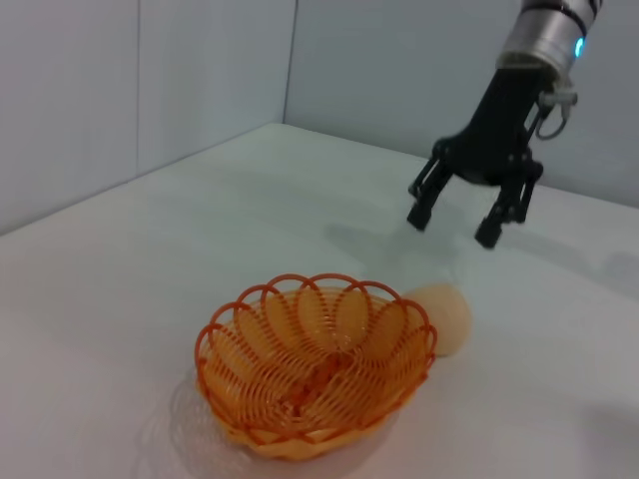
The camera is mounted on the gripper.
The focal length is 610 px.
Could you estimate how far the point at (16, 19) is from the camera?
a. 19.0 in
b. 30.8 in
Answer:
a. 19.0 in
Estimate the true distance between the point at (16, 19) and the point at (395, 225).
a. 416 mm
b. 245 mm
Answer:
a. 416 mm
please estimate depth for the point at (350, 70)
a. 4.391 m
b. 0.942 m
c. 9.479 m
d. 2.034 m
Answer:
b. 0.942 m
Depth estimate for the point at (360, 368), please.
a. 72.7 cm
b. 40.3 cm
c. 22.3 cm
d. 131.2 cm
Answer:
b. 40.3 cm
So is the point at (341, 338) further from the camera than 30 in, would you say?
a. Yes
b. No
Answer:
b. No
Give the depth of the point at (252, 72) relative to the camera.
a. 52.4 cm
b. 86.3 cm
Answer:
b. 86.3 cm
